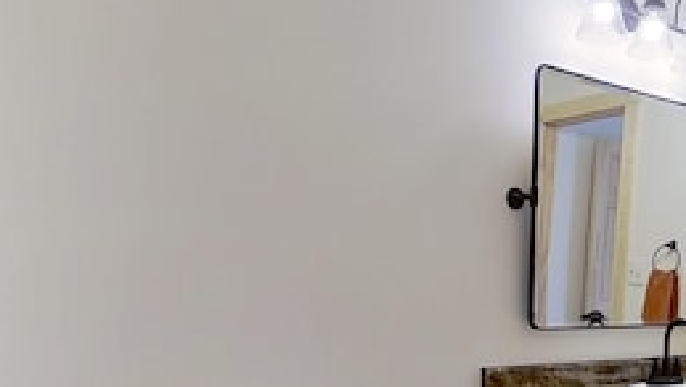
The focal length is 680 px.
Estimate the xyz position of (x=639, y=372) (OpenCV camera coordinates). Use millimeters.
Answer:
(950, 570, 2002)

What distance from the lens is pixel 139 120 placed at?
5.24 ft

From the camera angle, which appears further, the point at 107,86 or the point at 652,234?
the point at 652,234

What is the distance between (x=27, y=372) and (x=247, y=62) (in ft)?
2.52

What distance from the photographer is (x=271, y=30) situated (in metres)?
1.74

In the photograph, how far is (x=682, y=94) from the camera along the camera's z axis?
2250mm

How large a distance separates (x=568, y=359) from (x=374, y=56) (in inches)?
39.7

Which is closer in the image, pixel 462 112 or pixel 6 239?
pixel 6 239

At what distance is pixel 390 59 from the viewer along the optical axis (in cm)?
184

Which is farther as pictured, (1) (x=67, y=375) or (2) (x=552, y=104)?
(2) (x=552, y=104)

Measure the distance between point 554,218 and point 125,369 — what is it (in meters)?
1.14

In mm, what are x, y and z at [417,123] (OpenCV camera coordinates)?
(207, -178, 1839)

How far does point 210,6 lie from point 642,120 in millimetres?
1281

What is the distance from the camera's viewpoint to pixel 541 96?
1.95 m

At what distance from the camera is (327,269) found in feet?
5.57

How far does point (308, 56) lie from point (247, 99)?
19cm

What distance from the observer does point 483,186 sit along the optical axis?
1884mm

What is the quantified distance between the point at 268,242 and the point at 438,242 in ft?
1.42

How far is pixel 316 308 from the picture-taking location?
5.49ft

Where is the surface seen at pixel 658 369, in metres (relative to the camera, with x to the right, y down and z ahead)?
(1.01, 0.56, 1.99)

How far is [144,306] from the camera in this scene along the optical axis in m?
1.54
